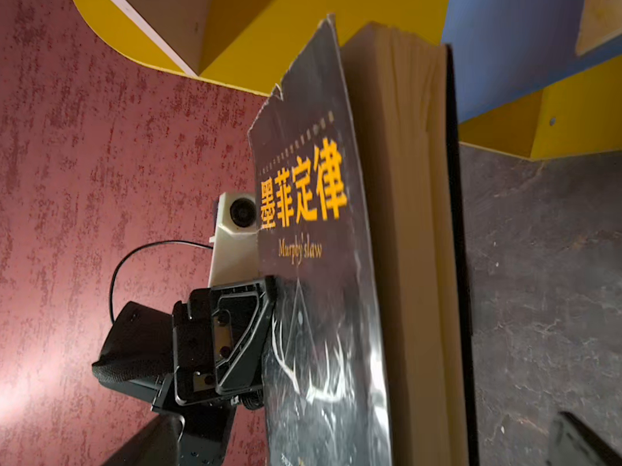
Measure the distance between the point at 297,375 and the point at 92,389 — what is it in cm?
76.9

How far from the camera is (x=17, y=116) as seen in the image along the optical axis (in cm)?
76.0

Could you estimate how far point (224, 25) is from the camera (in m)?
0.41

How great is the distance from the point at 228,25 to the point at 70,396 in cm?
73.3

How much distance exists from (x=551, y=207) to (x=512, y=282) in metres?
0.10

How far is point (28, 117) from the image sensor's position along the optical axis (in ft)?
2.50

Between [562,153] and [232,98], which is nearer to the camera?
[562,153]

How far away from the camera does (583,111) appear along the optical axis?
1.152 feet

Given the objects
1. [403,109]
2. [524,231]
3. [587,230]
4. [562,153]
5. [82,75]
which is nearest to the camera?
[403,109]

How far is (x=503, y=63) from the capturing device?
0.26 m

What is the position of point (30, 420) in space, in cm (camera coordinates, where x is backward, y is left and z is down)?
(-81.6, 52.0, 33.0)

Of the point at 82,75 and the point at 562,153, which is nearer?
the point at 562,153

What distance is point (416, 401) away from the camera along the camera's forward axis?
0.374 ft

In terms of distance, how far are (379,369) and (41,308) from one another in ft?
2.81

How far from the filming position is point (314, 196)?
156 mm

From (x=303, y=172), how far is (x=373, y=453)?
10.1 centimetres

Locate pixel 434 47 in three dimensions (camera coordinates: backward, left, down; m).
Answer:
(-0.115, -0.039, -0.054)

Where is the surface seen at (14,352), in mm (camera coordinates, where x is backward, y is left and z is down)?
(-803, 542, 205)

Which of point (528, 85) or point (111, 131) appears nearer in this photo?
point (528, 85)

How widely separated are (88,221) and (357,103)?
0.78 m

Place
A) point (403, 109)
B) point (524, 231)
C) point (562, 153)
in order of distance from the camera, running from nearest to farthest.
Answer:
1. point (403, 109)
2. point (562, 153)
3. point (524, 231)

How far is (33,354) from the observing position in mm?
804

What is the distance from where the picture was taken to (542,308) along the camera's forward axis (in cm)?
38.3
